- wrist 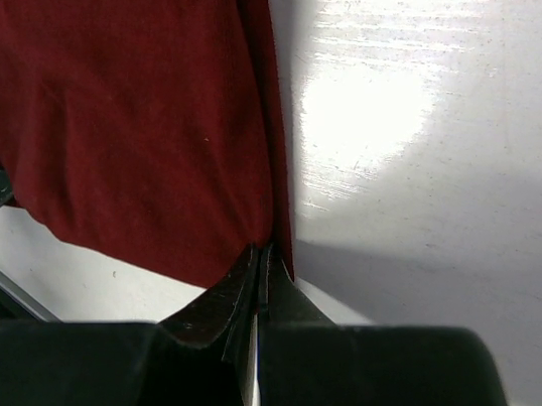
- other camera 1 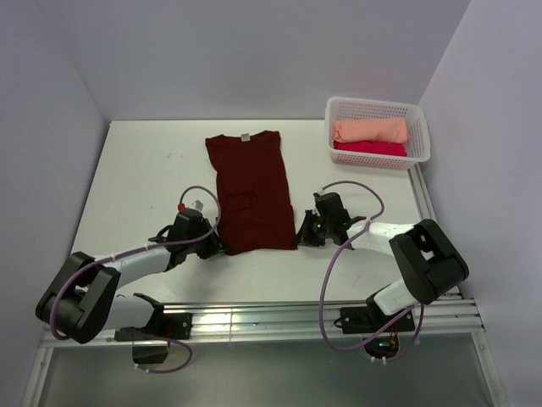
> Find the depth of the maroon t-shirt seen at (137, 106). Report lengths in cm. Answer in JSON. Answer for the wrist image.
{"estimate_cm": 15.6}
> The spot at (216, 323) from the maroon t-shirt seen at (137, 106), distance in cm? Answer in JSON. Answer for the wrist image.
{"estimate_cm": 10.9}
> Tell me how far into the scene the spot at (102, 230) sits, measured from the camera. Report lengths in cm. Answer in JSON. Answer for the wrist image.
{"estimate_cm": 21.2}
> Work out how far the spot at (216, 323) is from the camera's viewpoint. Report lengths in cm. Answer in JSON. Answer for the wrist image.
{"estimate_cm": 7.7}
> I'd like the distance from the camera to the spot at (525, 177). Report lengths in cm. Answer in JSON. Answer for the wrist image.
{"estimate_cm": 8.9}
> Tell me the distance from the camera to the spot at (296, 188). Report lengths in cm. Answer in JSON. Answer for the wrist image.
{"estimate_cm": 13.1}
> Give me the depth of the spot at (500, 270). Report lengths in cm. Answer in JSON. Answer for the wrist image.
{"estimate_cm": 10.1}
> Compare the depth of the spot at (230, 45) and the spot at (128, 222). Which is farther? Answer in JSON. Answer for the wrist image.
{"estimate": "spot at (128, 222)"}
